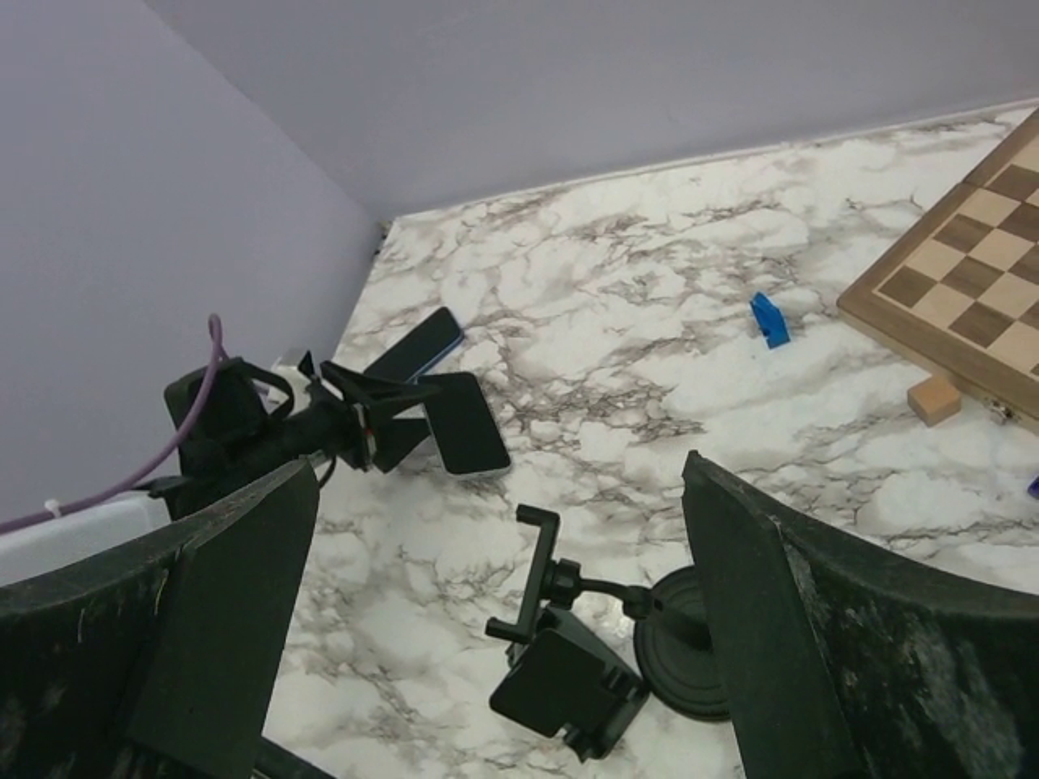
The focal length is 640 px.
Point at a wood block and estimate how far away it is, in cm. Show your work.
Location: (934, 398)
Edge pixels: (923, 380), (946, 419)
Size in the image = √((946 - 923)² + (419 - 380)²) = 45 px
True size ≈ 3.3 cm
Distance from the camera = focal length × true size / size in the image = 640 × 3.3 / 45 = 46.9 cm
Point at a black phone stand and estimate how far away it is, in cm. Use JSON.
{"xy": [684, 641], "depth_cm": 47.8}
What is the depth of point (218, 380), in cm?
52.2
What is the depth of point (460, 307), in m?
0.812
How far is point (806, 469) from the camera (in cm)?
50.5
